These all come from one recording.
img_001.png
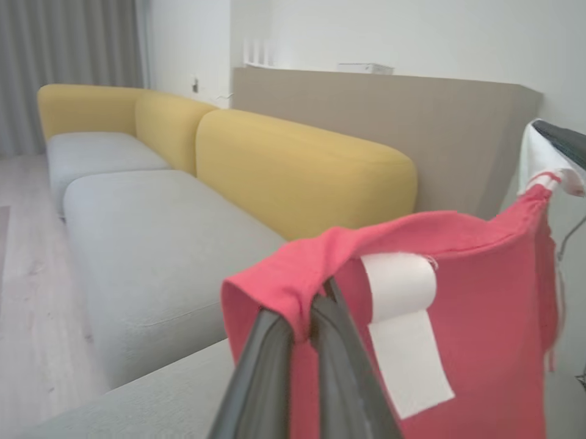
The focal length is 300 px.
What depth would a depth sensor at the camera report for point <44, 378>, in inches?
32.3 inches

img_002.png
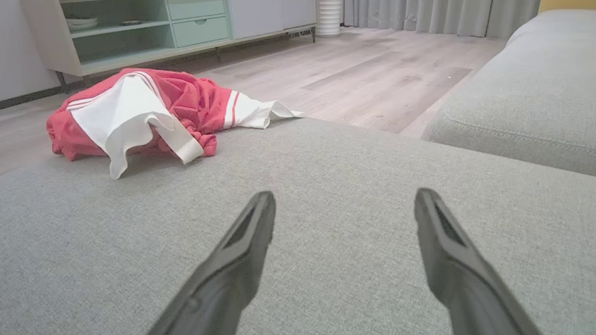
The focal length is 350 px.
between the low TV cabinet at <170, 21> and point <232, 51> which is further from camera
Point <232, 51>

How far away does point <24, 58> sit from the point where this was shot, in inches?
76.4 inches

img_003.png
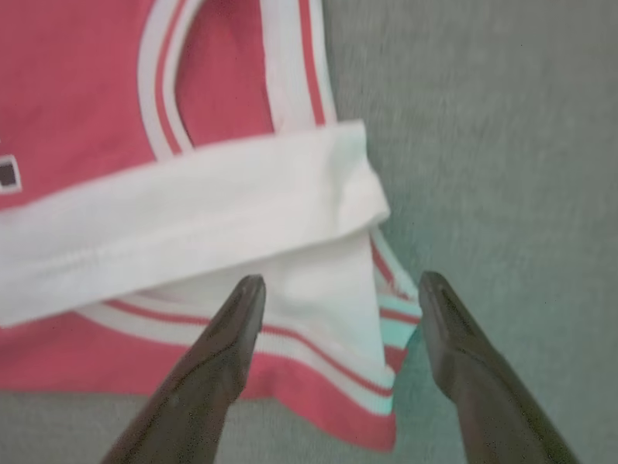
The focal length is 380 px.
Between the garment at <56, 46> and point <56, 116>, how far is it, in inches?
1.0 inches

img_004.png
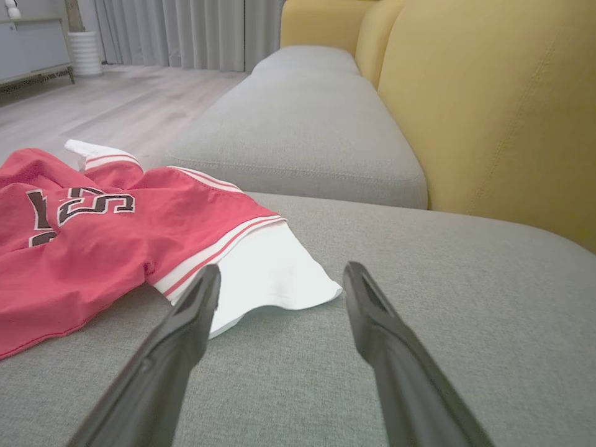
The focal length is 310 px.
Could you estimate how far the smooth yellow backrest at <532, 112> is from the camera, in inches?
18.1 inches

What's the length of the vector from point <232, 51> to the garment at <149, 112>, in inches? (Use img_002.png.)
111.5 inches

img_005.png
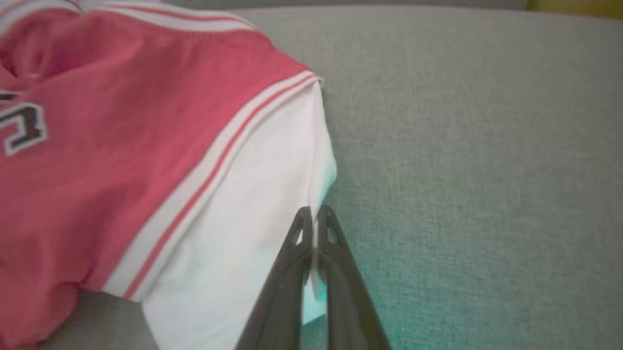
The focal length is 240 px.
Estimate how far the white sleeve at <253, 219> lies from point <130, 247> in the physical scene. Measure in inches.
2.4 inches

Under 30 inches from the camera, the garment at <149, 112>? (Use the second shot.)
Yes

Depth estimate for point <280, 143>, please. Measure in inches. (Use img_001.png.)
42.5 inches

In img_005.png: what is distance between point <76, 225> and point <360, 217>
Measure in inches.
5.2 inches

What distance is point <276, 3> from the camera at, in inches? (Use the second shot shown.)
107.6 inches

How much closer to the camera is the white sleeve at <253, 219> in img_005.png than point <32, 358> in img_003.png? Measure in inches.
1.1 inches

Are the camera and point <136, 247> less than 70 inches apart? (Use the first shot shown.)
Yes

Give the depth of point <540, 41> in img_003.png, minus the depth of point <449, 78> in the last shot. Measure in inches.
-1.0 inches

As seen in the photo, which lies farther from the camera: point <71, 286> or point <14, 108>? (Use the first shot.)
Point <14, 108>

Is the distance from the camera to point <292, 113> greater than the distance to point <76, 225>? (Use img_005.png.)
Yes

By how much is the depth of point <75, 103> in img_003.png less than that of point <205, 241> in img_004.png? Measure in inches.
5.8 inches

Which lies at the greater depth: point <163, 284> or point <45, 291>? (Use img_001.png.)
Point <45, 291>

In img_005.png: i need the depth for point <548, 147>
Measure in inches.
5.3 inches

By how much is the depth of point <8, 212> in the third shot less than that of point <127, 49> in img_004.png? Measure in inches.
132.4 inches

